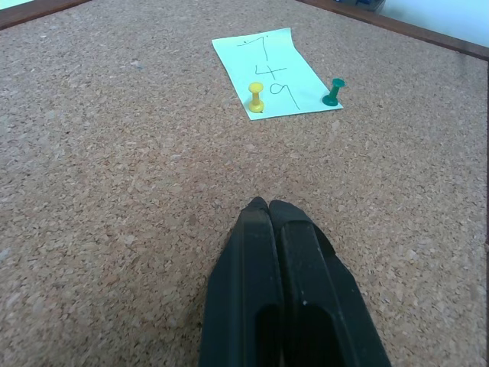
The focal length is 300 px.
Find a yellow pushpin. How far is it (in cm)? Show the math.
Location: (257, 105)
Edges: (256, 82), (256, 112)
Size in pixels = 112 − 82 = 30 px
Physical size ≈ 1.4 cm
Distance from the camera = focal length × physical size / size in pixels = 300 × 1.4 / 30 = 14.0 cm
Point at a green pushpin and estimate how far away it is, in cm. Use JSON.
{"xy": [330, 99], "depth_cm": 15.6}
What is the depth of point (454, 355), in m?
0.086
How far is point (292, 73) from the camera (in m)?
0.174
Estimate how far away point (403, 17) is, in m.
0.272
